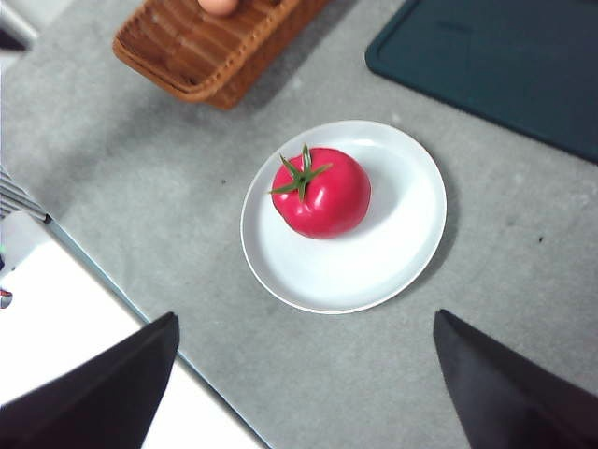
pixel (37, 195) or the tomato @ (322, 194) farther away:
Pixel (37, 195)
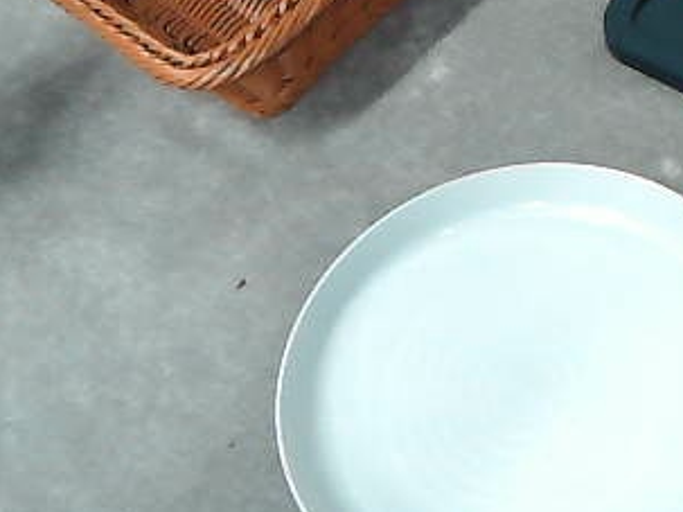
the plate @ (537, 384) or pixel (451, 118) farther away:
Pixel (451, 118)
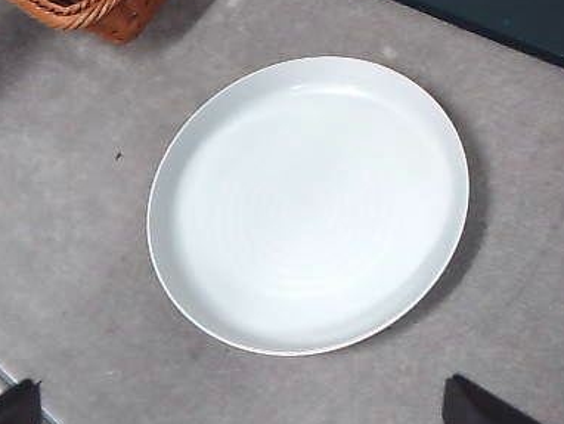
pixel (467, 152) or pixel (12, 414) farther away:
Pixel (467, 152)
